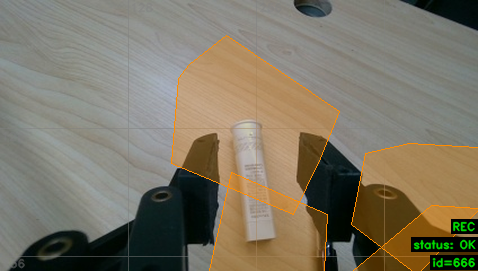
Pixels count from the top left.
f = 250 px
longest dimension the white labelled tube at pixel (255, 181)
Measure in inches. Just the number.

3.4

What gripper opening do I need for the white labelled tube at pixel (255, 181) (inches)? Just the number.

0.8

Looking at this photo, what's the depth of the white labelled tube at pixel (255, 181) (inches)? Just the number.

6.9

